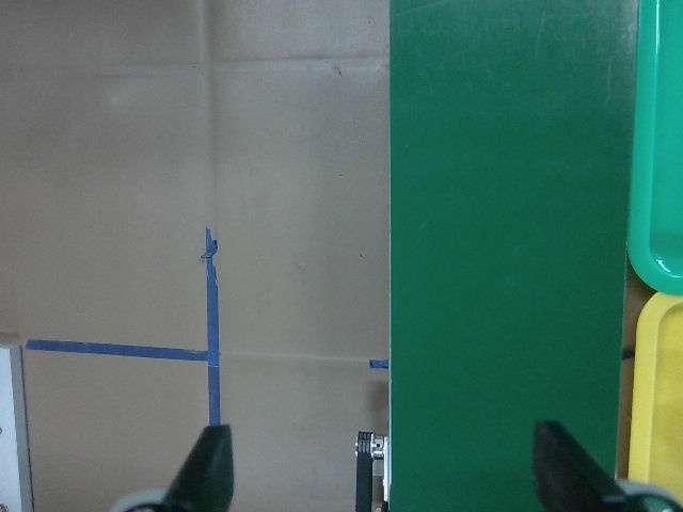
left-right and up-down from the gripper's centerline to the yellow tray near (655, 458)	Right by 23 centimetres and down by 12 centimetres
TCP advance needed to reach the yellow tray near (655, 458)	21 centimetres
